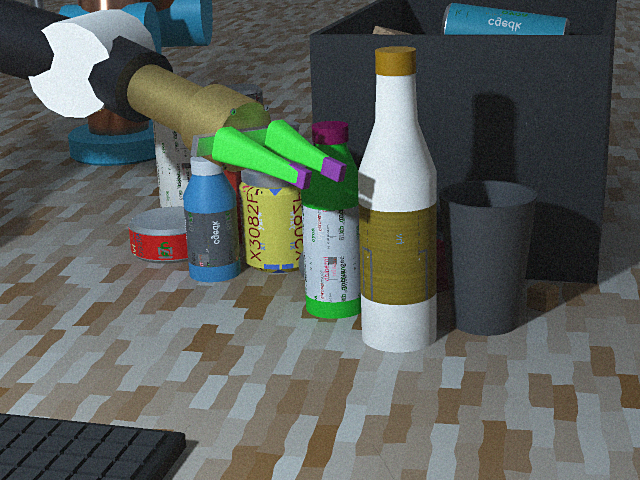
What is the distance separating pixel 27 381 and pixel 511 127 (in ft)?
1.494

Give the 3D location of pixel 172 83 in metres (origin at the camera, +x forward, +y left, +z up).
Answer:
(0.801, 0.114, 0.121)

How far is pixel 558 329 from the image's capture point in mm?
841

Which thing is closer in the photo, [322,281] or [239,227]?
[322,281]

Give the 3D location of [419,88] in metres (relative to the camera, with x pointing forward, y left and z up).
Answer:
(0.916, -0.088, 0.134)

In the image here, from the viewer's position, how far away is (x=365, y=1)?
3.116m

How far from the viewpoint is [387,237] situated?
0.781 meters

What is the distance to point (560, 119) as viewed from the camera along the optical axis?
89.1cm

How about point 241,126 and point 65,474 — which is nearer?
point 65,474

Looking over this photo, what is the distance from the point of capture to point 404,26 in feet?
4.189

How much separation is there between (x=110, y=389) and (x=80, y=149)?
684mm

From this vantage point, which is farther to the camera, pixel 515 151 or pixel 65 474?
pixel 515 151

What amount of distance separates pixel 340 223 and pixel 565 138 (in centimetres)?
21.3

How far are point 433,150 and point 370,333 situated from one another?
7.91 inches

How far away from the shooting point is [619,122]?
1516mm

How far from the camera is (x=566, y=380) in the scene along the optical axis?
756 millimetres

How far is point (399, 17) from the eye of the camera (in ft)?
4.131
